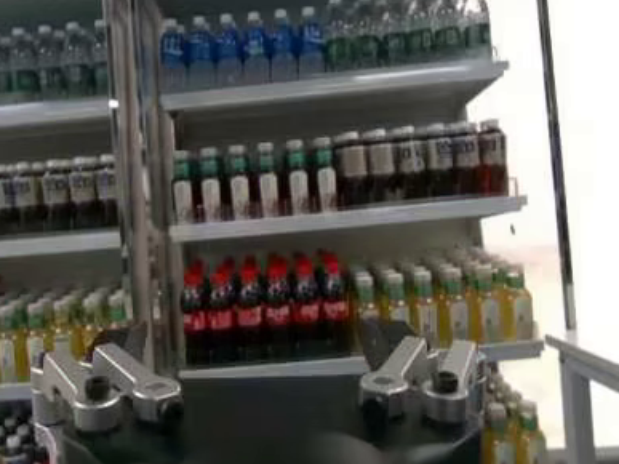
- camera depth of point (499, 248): 172.1 centimeters.
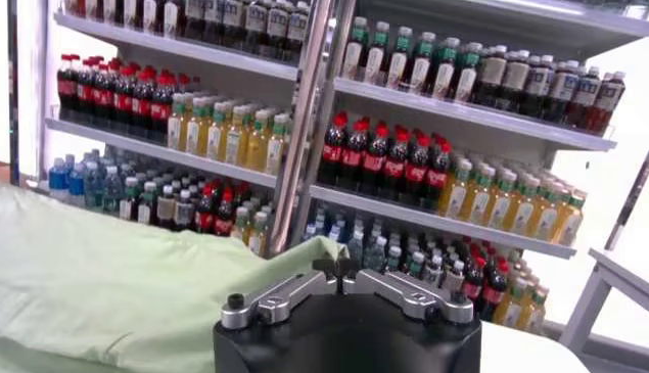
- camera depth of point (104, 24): 113.4 centimeters.
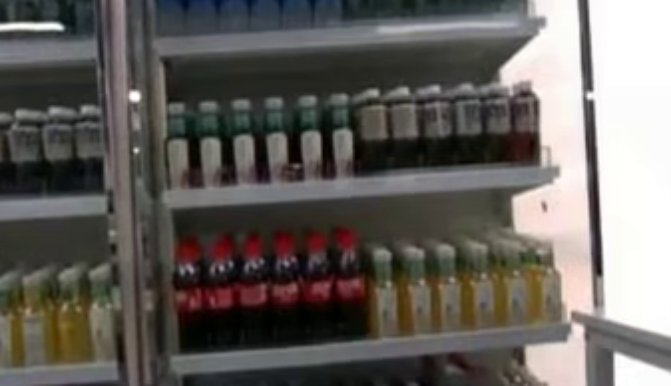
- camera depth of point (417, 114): 150.9 centimeters.
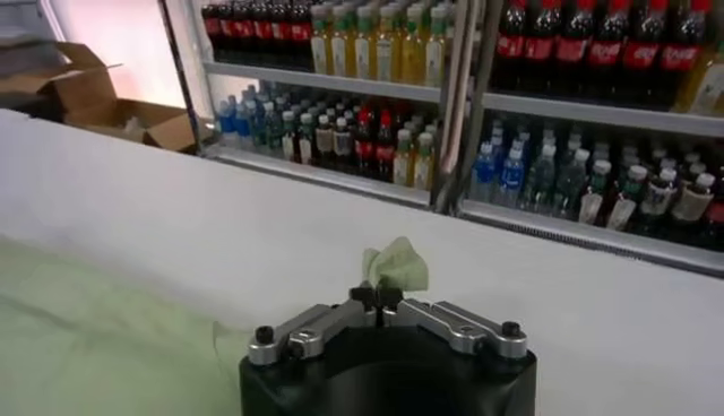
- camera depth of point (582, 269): 34.8 centimeters.
